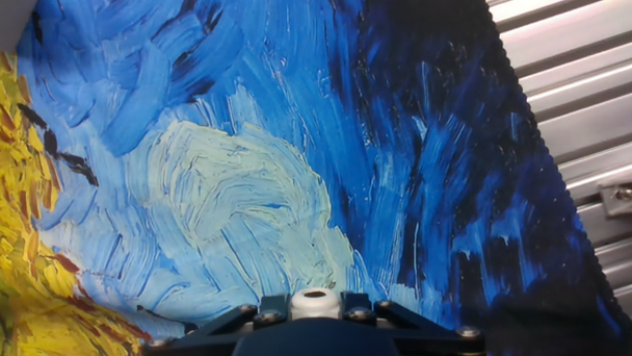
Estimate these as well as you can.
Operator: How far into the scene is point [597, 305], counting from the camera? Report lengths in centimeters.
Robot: Looks like 39.4 cm.
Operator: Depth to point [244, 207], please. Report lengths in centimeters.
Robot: It's 39.7 cm away.
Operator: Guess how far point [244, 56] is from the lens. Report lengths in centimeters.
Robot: I'd say 38.5 cm.
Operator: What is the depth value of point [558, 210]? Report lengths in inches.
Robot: 15.3 in.
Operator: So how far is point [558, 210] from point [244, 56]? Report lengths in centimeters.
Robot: Estimated: 28.9 cm.
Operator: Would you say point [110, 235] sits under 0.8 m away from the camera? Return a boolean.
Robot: true
